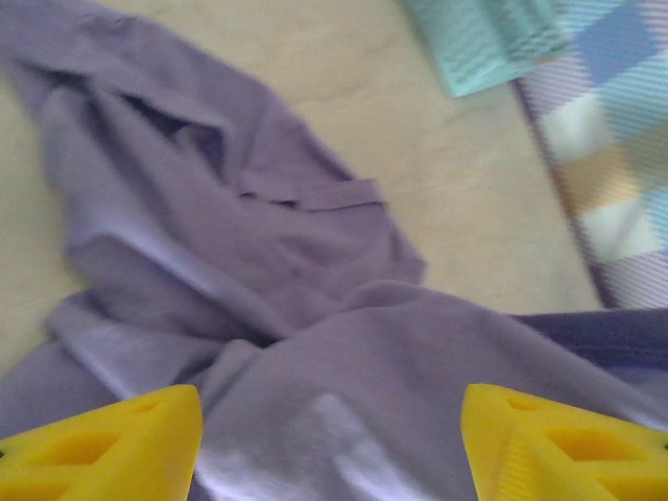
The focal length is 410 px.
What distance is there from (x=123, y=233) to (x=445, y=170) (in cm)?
36.9

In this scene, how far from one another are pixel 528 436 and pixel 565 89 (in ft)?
2.421

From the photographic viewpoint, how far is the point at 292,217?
0.320 meters

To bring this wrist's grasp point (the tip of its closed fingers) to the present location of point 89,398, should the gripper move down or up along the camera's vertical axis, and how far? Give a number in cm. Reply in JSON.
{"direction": "down", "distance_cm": 4.1}

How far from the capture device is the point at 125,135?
249mm

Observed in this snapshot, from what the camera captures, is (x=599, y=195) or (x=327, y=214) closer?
(x=327, y=214)

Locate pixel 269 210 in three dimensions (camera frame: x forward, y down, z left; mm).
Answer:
(311, -31, 44)

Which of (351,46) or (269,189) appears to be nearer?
(269,189)

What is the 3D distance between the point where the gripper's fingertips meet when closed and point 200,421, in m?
0.031

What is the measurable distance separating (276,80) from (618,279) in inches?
24.41

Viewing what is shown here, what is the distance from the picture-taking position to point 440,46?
508 mm

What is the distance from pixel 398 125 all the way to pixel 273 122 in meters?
0.173

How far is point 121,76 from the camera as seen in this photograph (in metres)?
0.263

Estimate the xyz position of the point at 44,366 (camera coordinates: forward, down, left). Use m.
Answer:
(0.208, 0.059, 0.146)

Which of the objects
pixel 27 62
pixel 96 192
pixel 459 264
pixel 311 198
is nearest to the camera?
pixel 96 192

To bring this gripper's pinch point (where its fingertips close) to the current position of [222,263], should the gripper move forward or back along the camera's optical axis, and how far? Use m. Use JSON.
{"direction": "forward", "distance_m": 0.160}

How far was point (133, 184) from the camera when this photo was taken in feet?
0.792

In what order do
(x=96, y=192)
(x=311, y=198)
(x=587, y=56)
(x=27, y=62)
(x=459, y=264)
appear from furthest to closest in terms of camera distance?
(x=587, y=56) > (x=459, y=264) > (x=311, y=198) > (x=27, y=62) > (x=96, y=192)

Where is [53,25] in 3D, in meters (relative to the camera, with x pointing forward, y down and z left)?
(0.259, -0.145, 0.175)

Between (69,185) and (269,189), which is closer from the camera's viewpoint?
(69,185)

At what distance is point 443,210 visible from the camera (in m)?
0.460

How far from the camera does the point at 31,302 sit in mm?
233

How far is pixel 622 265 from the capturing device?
25.44 inches

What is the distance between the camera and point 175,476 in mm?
80

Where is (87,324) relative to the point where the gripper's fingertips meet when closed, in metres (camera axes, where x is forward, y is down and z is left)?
(0.123, 0.003, 0.128)

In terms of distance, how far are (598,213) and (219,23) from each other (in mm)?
625

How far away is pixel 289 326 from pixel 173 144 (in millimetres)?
140
